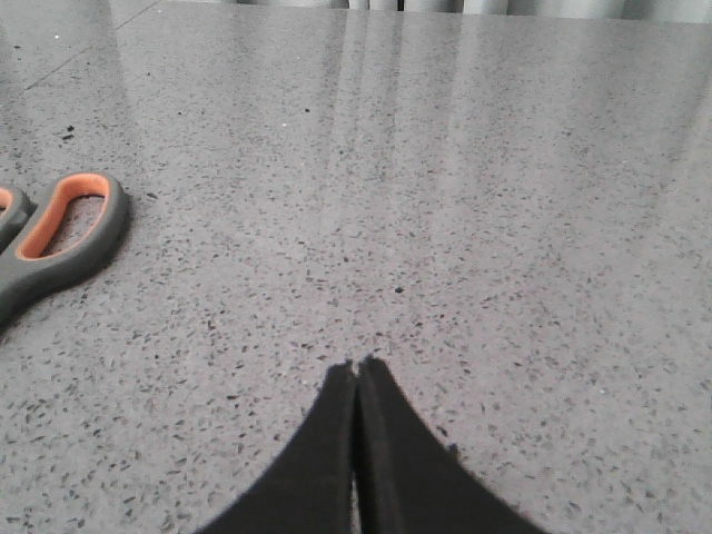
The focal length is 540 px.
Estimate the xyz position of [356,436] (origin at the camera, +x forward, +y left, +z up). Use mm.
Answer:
(87, 1, -29)

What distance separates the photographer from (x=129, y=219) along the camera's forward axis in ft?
0.784

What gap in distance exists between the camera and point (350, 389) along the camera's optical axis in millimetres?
98

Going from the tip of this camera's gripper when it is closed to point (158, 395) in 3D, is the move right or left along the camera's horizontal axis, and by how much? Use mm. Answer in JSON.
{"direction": "left", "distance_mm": 61}

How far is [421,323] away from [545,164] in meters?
0.146

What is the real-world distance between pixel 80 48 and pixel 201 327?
13.44 inches

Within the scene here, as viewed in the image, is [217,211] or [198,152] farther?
[198,152]

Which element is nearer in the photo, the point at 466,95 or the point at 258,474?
the point at 258,474

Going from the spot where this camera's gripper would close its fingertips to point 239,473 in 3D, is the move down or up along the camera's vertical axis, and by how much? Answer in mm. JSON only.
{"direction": "down", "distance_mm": 26}

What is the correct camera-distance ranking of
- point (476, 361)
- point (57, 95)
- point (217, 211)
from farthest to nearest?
point (57, 95), point (217, 211), point (476, 361)

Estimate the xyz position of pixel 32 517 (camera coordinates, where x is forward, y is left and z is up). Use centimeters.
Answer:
(13.5, 8.1, -6.5)

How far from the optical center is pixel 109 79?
14.66 inches

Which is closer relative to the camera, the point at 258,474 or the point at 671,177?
the point at 258,474

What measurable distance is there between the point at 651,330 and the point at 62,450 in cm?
19.0

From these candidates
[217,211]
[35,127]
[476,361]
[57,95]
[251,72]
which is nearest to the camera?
[476,361]

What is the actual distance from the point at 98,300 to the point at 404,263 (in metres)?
0.115

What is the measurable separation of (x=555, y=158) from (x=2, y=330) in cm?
26.5

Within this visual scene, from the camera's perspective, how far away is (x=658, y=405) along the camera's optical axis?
0.167m

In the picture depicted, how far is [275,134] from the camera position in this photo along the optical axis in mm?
313

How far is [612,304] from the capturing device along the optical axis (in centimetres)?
20.3

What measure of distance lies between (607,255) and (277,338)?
0.141 m

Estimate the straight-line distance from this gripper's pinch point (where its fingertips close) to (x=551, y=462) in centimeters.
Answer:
6.6

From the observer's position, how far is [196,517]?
0.136m

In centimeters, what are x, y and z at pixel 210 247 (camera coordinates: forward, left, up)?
(22.5, 6.2, 0.3)

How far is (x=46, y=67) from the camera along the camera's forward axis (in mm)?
388

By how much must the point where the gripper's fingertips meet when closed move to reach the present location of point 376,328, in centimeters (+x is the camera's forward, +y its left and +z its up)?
(7.2, -0.5, 0.6)

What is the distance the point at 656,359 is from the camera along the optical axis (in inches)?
7.15
